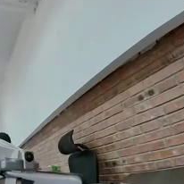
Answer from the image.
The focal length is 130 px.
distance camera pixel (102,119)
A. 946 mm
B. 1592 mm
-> A
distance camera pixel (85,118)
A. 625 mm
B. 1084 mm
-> B
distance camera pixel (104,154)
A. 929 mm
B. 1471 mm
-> A
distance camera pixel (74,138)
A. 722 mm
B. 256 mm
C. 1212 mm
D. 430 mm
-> C
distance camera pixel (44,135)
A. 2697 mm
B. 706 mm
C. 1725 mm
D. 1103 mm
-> C
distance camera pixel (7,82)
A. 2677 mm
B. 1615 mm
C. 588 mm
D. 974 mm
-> A
